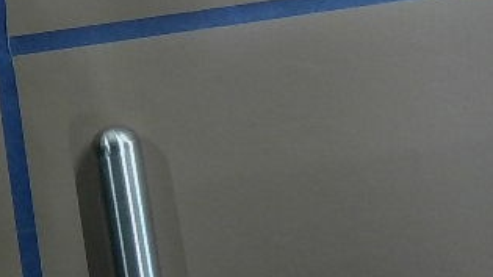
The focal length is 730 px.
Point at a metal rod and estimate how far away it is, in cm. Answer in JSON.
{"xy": [125, 190], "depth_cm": 34.9}
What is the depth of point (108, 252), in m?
0.365
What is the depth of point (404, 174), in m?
0.370
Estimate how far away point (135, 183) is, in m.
0.351
